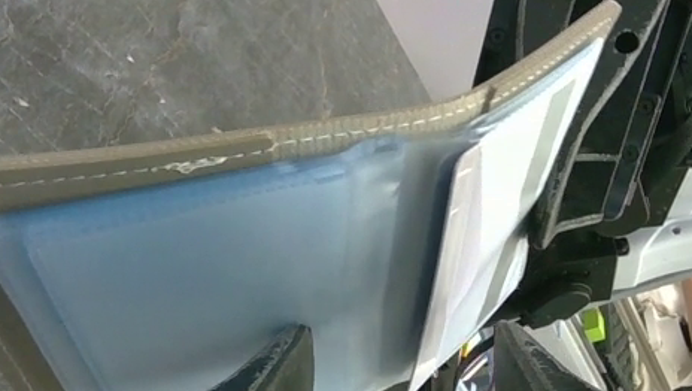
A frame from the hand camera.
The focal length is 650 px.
Query: Taking depth into account, what's the distance between pixel (530, 179) and pixel (480, 179)?
(A) 4 centimeters (B) 2 centimeters
Result: (A) 4 centimeters
Query: Estimate the distance from the camera to pixel (416, 91).
(A) 68 centimeters (B) 36 centimeters (C) 128 centimeters (D) 241 centimeters
Result: (A) 68 centimeters
Query: How far apart, point to point, are pixel (449, 30) and pixel (6, 252)?
(A) 65 centimeters (B) 94 centimeters
Result: (A) 65 centimeters
Query: Which is nearer to us in this shot, pixel (634, 102) or pixel (530, 179)?
(A) pixel (530, 179) (B) pixel (634, 102)
Result: (A) pixel (530, 179)
Query: Which one is closer up, pixel (449, 30) or pixel (6, 252)?
(A) pixel (6, 252) (B) pixel (449, 30)
Result: (A) pixel (6, 252)
